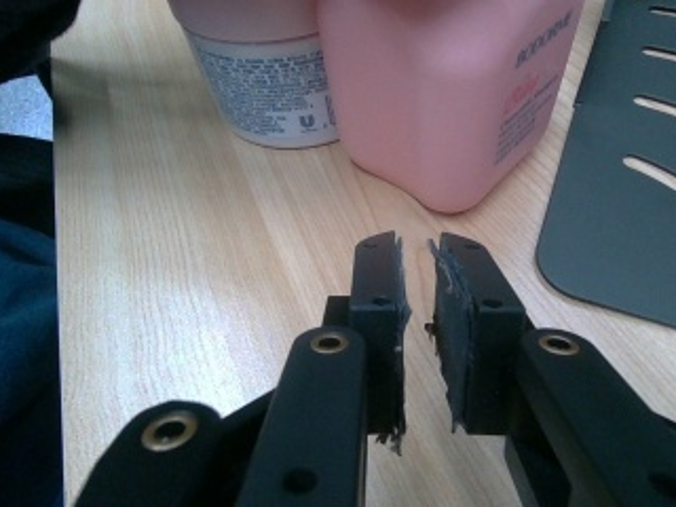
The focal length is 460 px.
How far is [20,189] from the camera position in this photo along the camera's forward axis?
9.21 inches

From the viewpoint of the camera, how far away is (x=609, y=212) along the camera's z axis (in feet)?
0.521

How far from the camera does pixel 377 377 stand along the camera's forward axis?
80mm

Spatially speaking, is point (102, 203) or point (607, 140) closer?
point (607, 140)

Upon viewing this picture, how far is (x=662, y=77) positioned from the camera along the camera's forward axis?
0.653ft

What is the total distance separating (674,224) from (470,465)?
111 mm

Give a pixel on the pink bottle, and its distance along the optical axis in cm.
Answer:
(453, 96), 12.8 cm

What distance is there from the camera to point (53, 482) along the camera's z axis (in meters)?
0.169

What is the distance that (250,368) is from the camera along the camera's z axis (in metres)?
0.146

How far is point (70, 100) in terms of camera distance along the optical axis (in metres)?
0.256

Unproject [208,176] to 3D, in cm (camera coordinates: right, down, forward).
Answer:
(-5.6, -3.3, 20.3)

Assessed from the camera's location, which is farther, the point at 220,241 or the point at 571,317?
the point at 220,241

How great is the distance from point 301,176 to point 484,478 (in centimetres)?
13.1

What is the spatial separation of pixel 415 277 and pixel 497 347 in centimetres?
8.3

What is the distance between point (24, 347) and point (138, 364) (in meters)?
0.057

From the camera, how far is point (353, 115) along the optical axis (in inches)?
6.63

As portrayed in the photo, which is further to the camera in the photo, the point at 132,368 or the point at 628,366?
the point at 132,368

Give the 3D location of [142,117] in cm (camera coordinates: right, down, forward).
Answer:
(-9.7, -6.8, 23.7)
